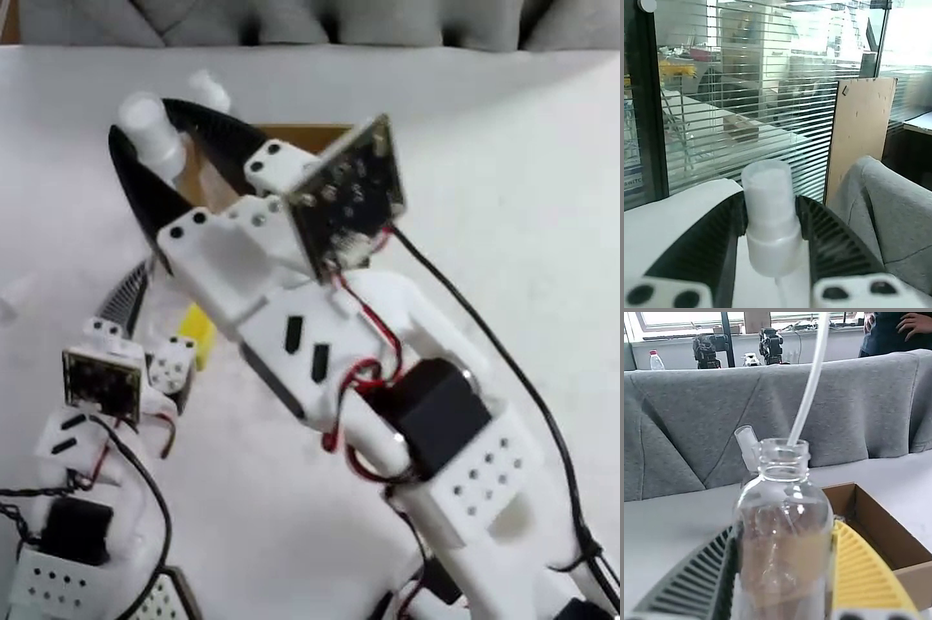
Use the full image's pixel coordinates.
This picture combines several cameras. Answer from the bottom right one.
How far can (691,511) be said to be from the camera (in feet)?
1.394

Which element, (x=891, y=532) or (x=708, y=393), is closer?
(x=891, y=532)

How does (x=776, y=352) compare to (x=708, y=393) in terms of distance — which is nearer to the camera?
(x=708, y=393)

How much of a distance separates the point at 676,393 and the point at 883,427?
31.0 centimetres

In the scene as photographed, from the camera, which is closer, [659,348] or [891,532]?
[891,532]

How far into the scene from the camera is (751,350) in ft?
5.085

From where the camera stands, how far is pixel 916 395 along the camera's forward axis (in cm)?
44.2

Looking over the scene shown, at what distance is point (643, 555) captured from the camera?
34.7 centimetres

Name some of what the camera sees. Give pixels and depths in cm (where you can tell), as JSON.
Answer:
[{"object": "clear bottle", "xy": [782, 524]}, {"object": "cardboard box", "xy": [892, 543], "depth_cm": 29.1}, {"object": "thin white dip tube", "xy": [811, 384]}]

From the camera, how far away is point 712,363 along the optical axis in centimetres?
90.5

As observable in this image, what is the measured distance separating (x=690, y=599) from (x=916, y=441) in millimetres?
494

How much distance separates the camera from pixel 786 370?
37.0 centimetres

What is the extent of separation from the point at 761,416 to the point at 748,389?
45 millimetres

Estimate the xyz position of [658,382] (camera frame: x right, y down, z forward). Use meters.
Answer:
(-0.145, -0.101, 0.351)

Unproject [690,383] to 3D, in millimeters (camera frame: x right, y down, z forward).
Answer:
(-108, -102, 359)

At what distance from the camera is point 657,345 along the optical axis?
6.036ft

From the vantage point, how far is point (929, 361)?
1.336 feet

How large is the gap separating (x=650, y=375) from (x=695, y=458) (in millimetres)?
130
